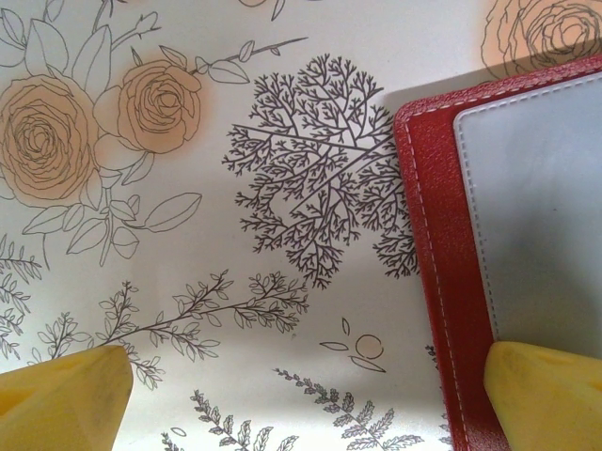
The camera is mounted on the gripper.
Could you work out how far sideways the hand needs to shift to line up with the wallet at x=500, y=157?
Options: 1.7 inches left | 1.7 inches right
1.7 inches right
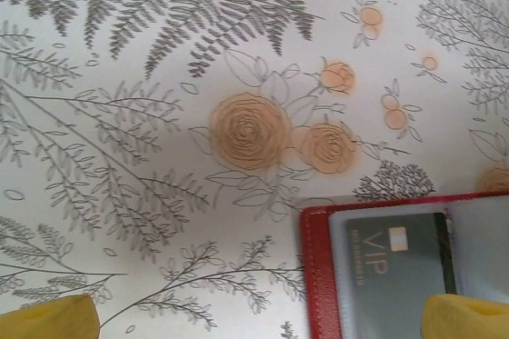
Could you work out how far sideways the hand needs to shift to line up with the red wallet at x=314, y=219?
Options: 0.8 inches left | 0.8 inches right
0.8 inches right
